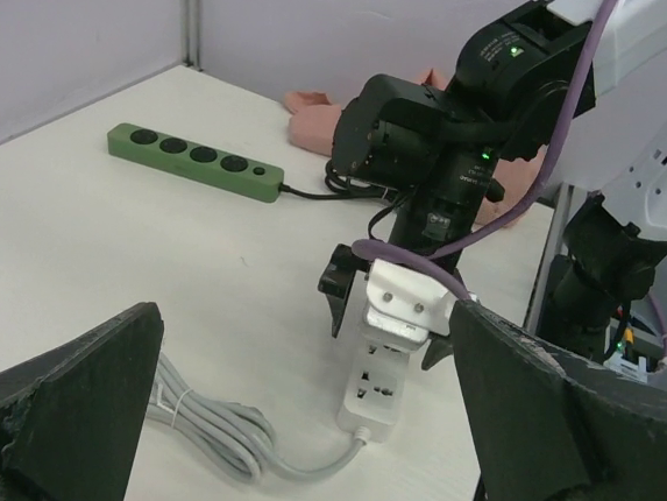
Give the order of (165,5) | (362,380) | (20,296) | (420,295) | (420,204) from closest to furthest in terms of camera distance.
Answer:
(420,295)
(420,204)
(362,380)
(20,296)
(165,5)

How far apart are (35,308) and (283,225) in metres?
0.288

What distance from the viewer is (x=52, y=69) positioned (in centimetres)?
71.8

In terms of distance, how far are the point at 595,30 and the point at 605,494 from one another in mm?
323

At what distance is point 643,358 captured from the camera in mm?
567

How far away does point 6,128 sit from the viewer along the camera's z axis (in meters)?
0.684

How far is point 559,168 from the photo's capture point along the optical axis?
82.2 cm

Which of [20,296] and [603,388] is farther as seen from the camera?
[20,296]

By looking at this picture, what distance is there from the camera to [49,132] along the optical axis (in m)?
0.693

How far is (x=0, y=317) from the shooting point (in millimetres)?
462

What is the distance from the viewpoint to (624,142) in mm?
757

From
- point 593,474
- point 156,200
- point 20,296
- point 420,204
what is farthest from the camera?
point 156,200

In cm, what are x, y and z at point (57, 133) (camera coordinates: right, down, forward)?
(-39.4, -16.7, 69.7)

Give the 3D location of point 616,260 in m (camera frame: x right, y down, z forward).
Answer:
(0.269, 0.009, 0.488)

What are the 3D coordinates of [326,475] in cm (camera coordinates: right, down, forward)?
(-0.6, 18.3, 40.9)

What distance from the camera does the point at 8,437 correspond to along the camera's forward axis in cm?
7.2

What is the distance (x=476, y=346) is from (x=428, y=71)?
0.721 meters

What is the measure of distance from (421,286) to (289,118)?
58.1cm

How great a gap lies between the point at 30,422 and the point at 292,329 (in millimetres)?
440

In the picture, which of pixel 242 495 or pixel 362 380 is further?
pixel 362 380

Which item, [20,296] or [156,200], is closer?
[20,296]

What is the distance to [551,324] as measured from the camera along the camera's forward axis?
1.866 feet

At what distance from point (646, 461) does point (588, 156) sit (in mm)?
826
